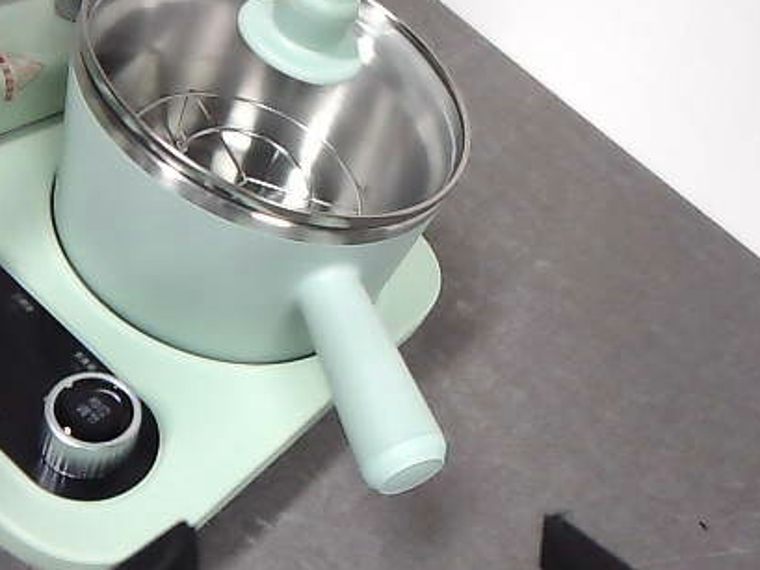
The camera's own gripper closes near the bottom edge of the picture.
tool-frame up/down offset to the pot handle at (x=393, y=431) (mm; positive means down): 58
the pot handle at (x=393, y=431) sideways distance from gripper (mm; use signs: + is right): 8
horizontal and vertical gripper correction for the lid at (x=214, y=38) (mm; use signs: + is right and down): (-66, -65)
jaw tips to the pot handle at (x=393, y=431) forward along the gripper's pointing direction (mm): 150
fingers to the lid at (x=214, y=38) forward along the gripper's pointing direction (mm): 279
